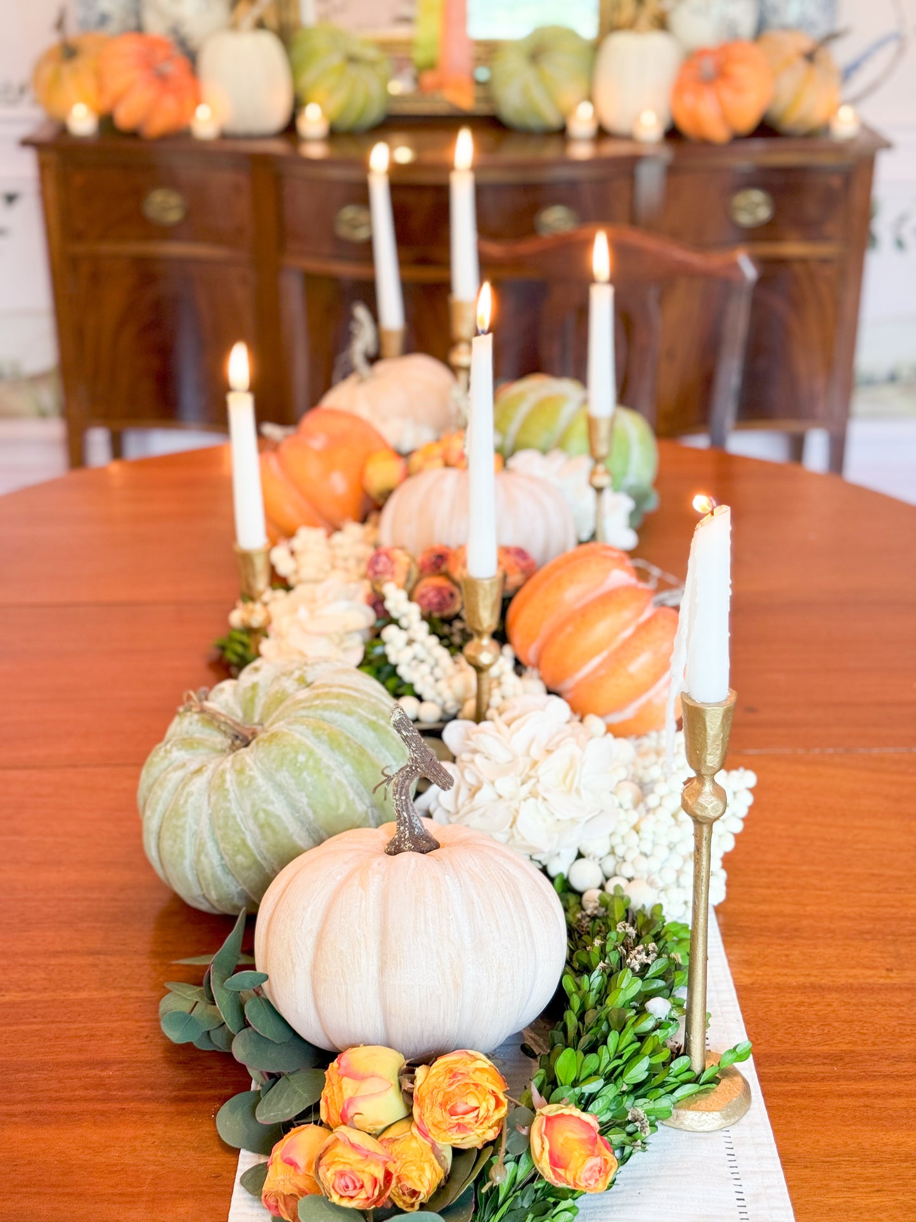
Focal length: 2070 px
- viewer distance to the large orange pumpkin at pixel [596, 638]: 5.3 ft
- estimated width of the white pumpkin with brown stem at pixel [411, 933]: 0.6 ft
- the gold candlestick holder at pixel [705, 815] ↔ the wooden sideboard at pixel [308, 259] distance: 7.7 ft
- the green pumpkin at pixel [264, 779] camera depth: 4.6 ft
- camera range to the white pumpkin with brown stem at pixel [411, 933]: 4.0 ft
